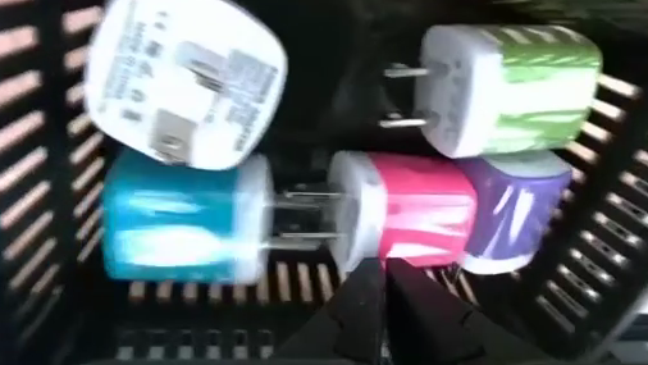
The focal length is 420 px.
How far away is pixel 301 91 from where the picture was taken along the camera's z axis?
0.114 meters

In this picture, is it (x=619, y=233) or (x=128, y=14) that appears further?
(x=619, y=233)

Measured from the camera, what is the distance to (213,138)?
8.0 centimetres

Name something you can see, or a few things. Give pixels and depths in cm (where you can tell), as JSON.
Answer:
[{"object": "black mesh tray", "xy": [647, 220]}, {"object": "blue charger", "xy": [179, 220], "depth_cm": 9.4}, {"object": "green-and-white charger", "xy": [507, 86], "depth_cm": 9.6}, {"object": "purple charger", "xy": [512, 214]}, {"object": "pink charger", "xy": [397, 214], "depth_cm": 10.7}, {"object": "white charger", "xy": [186, 73], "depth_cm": 7.4}]

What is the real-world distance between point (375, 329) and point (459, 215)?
53 millimetres

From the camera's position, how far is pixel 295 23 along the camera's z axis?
105 millimetres

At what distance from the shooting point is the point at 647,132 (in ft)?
0.353

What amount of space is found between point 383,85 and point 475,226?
0.047 m

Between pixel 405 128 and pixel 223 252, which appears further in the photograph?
pixel 405 128

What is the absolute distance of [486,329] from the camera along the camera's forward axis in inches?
2.57

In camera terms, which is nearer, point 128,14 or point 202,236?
point 128,14

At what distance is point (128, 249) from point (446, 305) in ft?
0.227

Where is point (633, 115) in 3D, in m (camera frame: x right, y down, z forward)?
(0.086, -0.018, 0.111)

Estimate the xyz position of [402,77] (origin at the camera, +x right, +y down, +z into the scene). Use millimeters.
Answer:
(22, -30, 117)

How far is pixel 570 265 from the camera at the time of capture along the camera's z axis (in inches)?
5.02

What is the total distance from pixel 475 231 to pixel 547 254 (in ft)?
0.129

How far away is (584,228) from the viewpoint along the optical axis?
12.3cm

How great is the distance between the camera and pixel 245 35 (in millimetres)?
73
